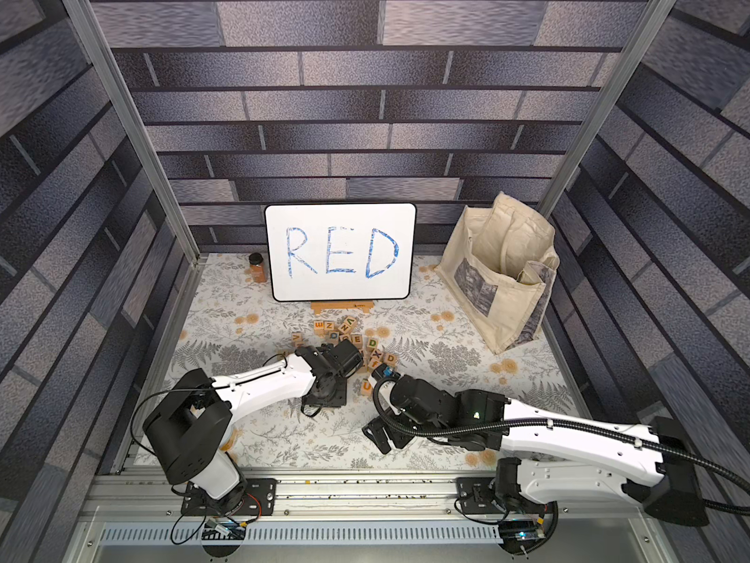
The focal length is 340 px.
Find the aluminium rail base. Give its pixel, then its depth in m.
(600, 518), 0.764 m
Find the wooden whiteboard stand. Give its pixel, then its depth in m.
(317, 306), 1.047 m
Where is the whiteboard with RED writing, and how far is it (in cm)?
(317, 252), 97.9 cm
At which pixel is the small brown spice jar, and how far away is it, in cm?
(258, 268), 110.0 cm
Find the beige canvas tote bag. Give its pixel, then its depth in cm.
(498, 261), 105.5 cm
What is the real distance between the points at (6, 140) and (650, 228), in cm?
124.1
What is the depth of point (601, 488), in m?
0.511
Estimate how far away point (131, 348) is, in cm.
91.0
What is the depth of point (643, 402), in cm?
76.0
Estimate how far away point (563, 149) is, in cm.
96.6
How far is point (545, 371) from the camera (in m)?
0.947
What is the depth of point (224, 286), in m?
1.145
